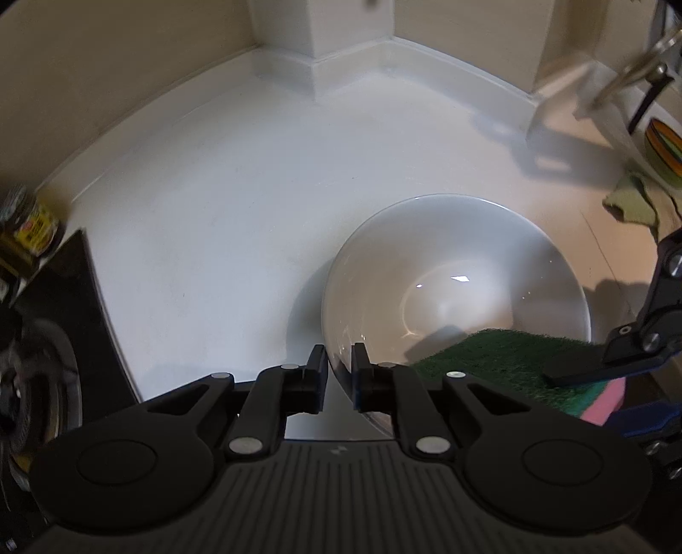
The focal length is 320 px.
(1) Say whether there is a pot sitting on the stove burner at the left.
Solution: No
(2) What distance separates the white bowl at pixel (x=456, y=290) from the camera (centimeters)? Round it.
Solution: 21 centimeters
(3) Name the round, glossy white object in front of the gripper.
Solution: a bowl
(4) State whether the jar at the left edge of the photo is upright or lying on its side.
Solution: upright
